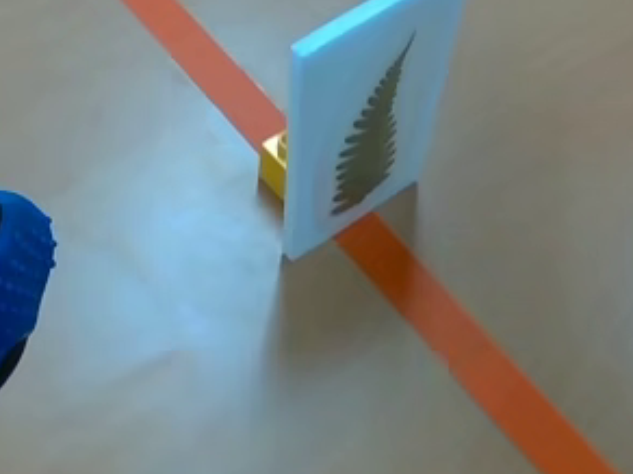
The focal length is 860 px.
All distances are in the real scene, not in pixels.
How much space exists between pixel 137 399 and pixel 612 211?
18.9 cm

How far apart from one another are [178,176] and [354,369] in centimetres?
9.5

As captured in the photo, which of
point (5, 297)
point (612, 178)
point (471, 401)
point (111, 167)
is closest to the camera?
point (5, 297)

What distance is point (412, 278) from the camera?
30.3cm

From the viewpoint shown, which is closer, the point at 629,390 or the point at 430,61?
the point at 430,61

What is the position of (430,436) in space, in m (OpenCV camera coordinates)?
(0.037, 0.064, 0.278)

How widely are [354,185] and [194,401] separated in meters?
0.09

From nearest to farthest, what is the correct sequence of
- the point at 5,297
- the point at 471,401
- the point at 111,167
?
the point at 5,297, the point at 471,401, the point at 111,167

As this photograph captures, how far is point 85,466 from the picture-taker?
10.24 inches

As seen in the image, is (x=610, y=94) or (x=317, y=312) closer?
(x=317, y=312)

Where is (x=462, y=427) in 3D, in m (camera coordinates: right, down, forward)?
(0.047, 0.062, 0.280)

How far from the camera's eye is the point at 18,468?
25.8cm

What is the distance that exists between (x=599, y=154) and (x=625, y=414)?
106 millimetres

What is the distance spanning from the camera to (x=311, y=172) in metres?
0.26

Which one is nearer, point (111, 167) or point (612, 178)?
point (111, 167)

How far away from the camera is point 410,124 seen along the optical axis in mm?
285

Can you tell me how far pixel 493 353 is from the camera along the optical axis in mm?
293

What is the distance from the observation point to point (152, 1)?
350 millimetres

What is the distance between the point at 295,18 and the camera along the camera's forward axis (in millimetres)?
355

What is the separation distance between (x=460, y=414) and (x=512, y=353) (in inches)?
1.17

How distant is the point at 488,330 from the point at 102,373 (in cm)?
13.0

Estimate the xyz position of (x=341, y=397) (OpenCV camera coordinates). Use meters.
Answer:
(0.008, 0.052, 0.280)

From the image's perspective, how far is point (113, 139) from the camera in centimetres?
31.6
